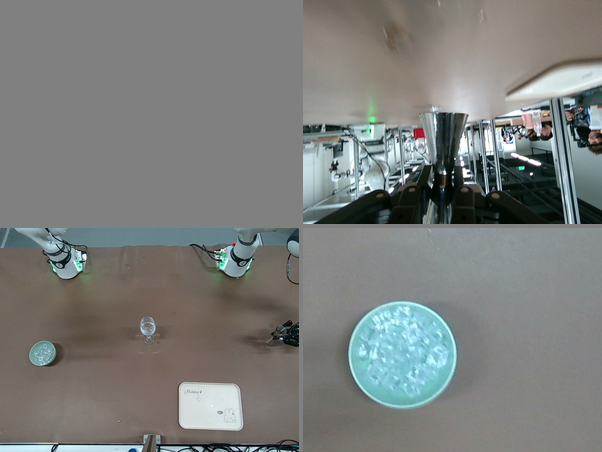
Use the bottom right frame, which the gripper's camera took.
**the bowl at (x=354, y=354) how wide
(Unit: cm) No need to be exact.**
14 cm

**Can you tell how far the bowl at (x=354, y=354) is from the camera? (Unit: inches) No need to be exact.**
21 in

